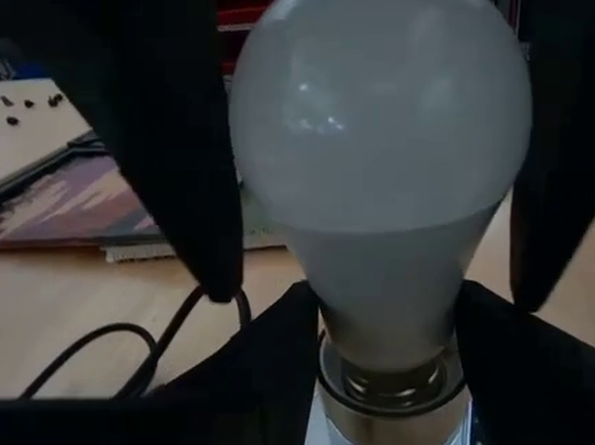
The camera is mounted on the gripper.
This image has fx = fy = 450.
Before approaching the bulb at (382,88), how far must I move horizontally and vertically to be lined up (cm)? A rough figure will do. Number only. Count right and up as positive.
+0, +5
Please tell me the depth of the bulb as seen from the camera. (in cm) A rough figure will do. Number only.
6
